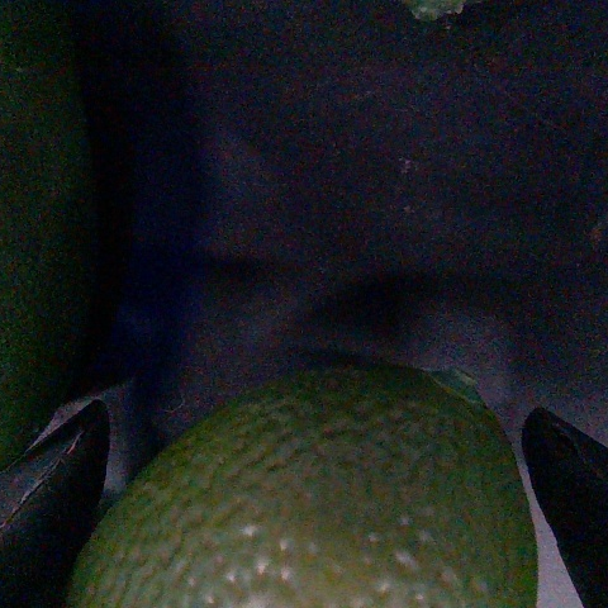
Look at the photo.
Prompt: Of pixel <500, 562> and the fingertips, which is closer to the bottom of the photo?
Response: pixel <500, 562>

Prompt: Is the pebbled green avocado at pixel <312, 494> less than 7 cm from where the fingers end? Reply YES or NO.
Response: YES

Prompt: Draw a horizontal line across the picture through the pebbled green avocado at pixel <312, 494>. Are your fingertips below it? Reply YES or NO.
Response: NO

